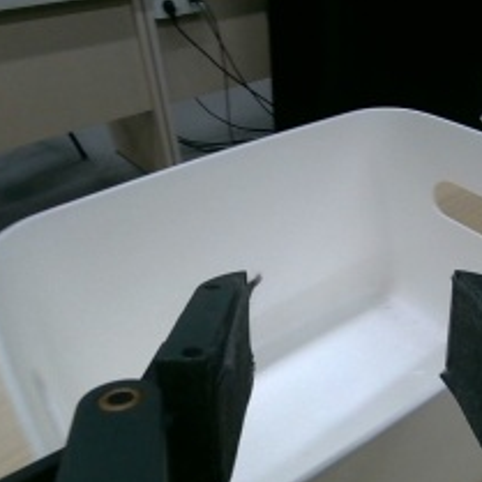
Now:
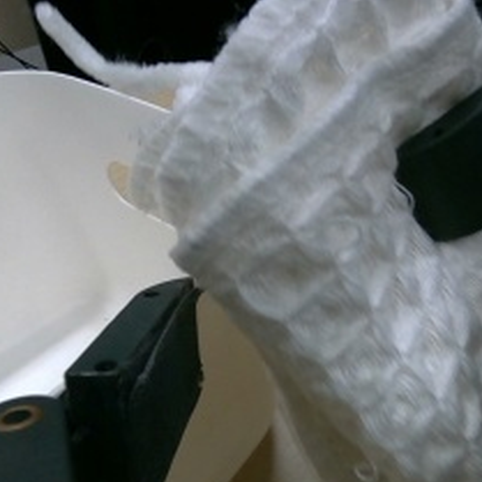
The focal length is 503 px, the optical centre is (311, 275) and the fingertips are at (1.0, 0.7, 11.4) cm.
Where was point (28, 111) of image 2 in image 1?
[389, 139]
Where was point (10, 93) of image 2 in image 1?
[378, 124]
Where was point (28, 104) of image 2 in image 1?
[390, 133]
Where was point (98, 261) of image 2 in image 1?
[392, 259]
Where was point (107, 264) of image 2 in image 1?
[399, 262]
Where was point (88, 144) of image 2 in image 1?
[426, 166]
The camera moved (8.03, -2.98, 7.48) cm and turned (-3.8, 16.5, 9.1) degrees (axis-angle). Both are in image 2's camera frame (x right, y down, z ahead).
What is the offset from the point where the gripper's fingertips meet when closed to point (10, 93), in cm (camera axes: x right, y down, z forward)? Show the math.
Match in image 1: (378, 124)
Lens distortion: small
Without the rotation = (378, 124) rotated by (3.8, -16.5, -9.1) degrees = (204, 88)
Disparity in x = 204 - 10 = 194 px
Pixels from centre = 204 - 311 = -107 px
Depth = (focal length · move right - pixels from centre · move ahead) / disparity = (503 · 8.03 - (-107) · 7.48) / 194 = (4039.09 - (-800.36)) / 194 = 4839.45 / 194 = 24.9 cm
Right of the camera ≈ -15.1 cm
Down from the camera ≈ -9.1 cm
Offset = (right, down, depth) - fingertips = (-15.1, -9.1, 24.9) - (1.0, 0.7, 11.4) = (-16.1, -9.8, 13.5) cm
If I closed now, would that point be between the fingertips? no
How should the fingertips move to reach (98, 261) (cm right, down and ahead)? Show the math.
Match in image 1: (392, 259)
Lens distortion: small
Without the rotation = (392, 259) rotated by (3.8, -16.5, -9.1) degrees = (240, 224)
Disparity in x = 240 - 98 = 142 px
Pixels from centre = 240 - 311 = -71 px
Depth = (focal length · move right - pixels from centre · move ahead) / disparity = (503 · 8.03 - (-71) · 7.48) / 142 = (4039.09 - (-531.08)) / 142 = 4570.17 / 142 = 32.2 cm
Right of the camera ≈ -13.8 cm
Down from the camera ≈ -0.9 cm
Offset = (right, down, depth) - fingertips = (-13.8, -0.9, 32.2) - (1.0, 0.7, 11.4) = (-14.8, -1.6, 20.8) cm
If I closed now, would that point be between the fingertips? no
